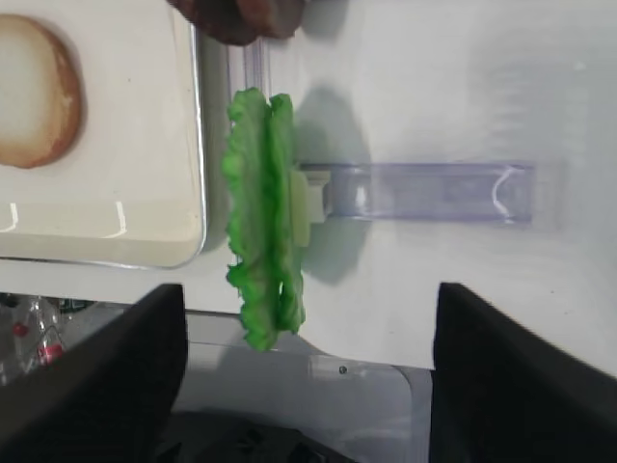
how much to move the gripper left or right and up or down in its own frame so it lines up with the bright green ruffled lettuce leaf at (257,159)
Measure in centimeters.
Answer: Left 2.0 cm, up 2.1 cm
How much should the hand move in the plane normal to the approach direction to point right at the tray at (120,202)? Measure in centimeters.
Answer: Left 12.5 cm, down 3.8 cm
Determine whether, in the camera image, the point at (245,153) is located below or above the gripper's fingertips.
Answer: Above
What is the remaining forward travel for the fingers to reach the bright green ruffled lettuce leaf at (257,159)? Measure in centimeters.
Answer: 7.7 cm
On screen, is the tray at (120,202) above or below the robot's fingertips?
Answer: Above
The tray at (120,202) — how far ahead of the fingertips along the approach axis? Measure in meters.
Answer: 0.192 m
